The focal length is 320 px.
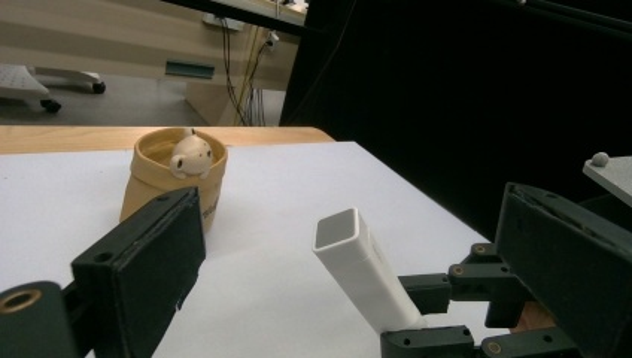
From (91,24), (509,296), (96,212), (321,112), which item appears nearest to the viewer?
(509,296)

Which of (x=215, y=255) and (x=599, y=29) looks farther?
(x=599, y=29)

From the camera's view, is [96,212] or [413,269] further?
[413,269]

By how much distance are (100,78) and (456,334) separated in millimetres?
2287

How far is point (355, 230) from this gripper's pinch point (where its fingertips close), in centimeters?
1.8

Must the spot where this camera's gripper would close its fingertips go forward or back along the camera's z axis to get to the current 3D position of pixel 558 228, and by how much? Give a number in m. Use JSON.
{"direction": "back", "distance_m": 0.041}

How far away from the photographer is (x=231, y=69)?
1520 millimetres

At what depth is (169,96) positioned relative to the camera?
2017 mm

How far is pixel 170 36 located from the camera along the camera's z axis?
4.214 feet

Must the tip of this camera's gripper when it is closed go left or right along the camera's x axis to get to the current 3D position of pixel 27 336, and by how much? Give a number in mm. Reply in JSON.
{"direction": "left", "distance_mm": 54}

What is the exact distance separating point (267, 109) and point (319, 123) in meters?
0.555

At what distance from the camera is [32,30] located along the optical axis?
41.04 inches

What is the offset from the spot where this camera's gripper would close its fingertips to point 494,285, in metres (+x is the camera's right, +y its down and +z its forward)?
(0.087, 0.052, 0.062)

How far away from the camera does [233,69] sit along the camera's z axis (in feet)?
5.009

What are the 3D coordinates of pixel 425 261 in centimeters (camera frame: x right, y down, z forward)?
(12.9, 9.7, 37.6)

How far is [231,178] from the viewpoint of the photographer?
1.274ft

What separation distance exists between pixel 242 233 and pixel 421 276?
0.619ft

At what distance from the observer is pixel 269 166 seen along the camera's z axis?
0.441 m

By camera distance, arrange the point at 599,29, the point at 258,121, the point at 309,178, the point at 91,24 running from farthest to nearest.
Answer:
1. the point at 258,121
2. the point at 91,24
3. the point at 599,29
4. the point at 309,178

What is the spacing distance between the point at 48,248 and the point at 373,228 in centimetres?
31.3

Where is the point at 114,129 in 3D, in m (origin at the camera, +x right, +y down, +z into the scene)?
(-0.266, -0.065, 0.425)

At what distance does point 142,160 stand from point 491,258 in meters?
0.236

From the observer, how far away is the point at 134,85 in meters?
1.969

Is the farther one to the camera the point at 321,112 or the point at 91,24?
the point at 321,112

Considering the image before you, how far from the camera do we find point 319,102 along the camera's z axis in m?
1.492

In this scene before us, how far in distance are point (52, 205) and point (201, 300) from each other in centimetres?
15.2

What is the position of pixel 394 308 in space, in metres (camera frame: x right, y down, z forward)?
(0.035, 0.057, 0.142)
